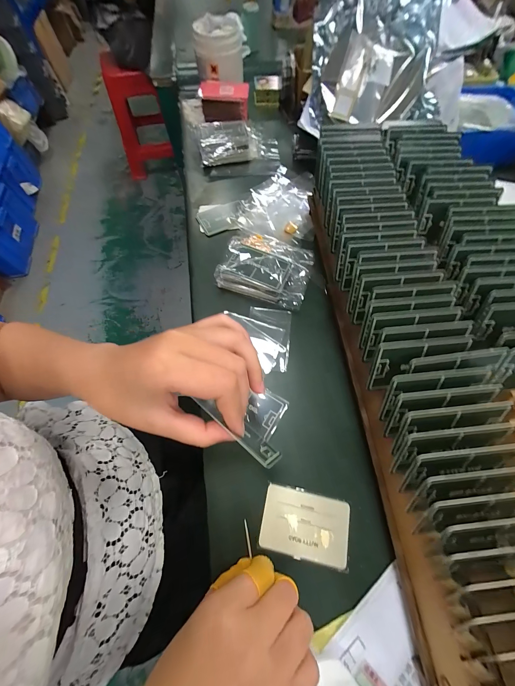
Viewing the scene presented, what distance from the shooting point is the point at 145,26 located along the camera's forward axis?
1.15 meters

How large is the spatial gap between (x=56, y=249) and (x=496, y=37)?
1.78 m

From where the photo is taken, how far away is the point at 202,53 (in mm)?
480

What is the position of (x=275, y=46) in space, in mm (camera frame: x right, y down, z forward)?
(47, -766, 629)

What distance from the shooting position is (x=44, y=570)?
0.593 feet

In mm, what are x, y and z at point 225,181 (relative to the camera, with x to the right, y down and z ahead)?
(-59, -297, 449)

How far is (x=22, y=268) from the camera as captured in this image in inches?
50.25

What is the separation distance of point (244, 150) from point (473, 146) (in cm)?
40.8

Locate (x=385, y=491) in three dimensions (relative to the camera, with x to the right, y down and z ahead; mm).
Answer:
(123, 143, 235)

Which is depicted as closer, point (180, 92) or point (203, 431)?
point (203, 431)

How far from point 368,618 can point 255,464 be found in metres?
0.16

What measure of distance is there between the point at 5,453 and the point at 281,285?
1.006 feet

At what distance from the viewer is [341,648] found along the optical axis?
20.8 centimetres

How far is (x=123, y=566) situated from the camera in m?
0.28

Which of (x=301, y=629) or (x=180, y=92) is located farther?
(x=180, y=92)

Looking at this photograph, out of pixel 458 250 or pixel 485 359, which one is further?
pixel 458 250

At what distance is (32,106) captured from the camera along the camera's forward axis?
5.358 feet

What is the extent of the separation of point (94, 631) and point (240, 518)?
0.20 metres

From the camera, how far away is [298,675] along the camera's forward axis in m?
0.15

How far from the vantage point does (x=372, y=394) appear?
259 millimetres

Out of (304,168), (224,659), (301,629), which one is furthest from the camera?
(304,168)

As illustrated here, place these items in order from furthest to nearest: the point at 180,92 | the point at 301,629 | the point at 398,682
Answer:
the point at 180,92 > the point at 398,682 > the point at 301,629

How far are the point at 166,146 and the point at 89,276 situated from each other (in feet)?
3.05
